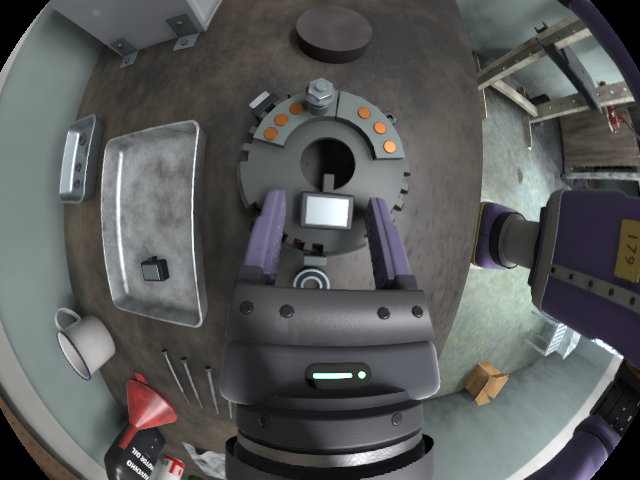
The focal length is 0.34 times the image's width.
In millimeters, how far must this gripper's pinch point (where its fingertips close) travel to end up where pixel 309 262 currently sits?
43

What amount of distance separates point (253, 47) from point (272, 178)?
0.599 ft

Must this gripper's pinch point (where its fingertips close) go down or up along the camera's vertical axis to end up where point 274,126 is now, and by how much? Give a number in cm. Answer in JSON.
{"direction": "up", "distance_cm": 4.8}

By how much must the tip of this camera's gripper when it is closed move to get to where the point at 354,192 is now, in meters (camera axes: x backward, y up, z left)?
(-0.010, 0.009, -0.018)

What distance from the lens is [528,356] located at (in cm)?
146.8

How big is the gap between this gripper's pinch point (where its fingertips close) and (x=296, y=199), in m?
0.021

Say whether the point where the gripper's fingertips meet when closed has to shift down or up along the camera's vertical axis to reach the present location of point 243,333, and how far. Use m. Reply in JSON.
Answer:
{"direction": "down", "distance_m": 0.050}

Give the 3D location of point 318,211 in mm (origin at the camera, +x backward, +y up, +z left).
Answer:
(-123, 16, 1)

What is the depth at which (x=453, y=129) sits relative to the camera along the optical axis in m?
0.194

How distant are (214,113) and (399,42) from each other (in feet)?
0.757

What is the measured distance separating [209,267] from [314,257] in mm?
125

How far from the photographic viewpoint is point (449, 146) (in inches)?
7.76

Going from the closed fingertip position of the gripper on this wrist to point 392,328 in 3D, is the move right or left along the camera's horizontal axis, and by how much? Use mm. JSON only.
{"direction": "right", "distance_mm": 19}

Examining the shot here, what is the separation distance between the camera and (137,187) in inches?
7.13

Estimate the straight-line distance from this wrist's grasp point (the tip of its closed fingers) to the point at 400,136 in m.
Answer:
0.074

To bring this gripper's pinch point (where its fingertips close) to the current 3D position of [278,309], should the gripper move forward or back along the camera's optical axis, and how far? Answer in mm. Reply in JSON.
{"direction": "back", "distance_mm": 63}

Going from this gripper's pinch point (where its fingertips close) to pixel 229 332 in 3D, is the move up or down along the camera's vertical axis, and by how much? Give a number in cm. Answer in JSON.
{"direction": "down", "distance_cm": 5.0}

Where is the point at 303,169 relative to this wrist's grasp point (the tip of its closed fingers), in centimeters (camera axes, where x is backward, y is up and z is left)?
(-6.6, 4.4, 1.9)

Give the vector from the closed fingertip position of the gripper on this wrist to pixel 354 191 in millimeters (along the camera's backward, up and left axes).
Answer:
(-10, 10, -18)

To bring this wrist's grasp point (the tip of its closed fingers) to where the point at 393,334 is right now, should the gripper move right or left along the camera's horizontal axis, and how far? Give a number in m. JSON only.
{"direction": "right", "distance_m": 0.019}
